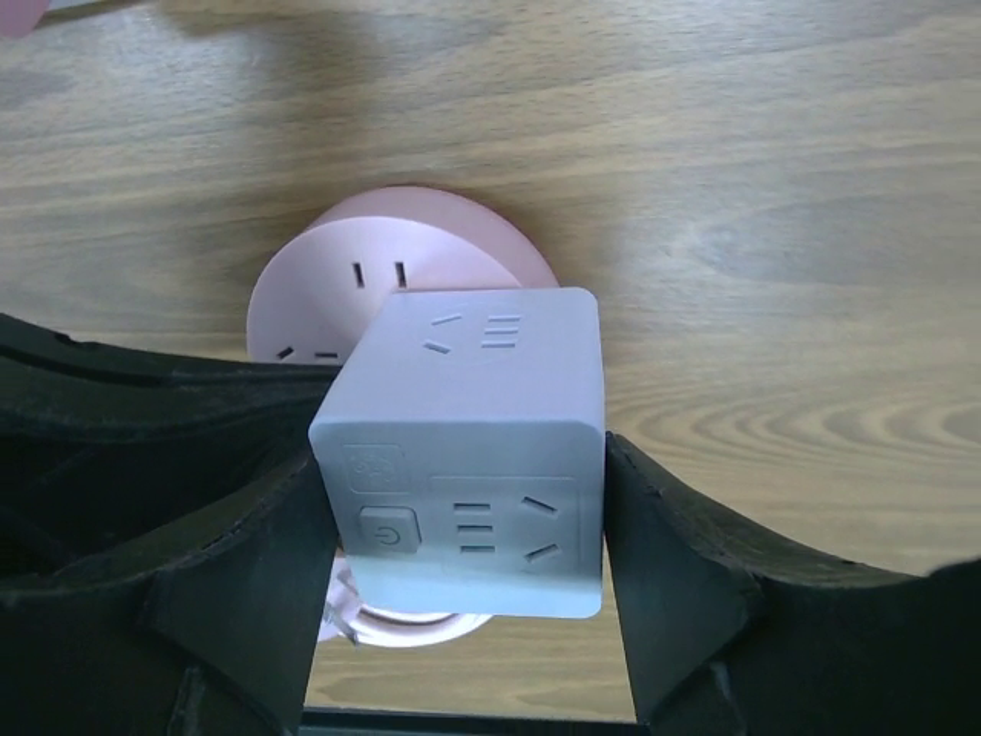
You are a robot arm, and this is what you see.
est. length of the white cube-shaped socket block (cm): 8.0
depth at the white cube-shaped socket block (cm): 11.6
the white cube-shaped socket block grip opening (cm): 5.7
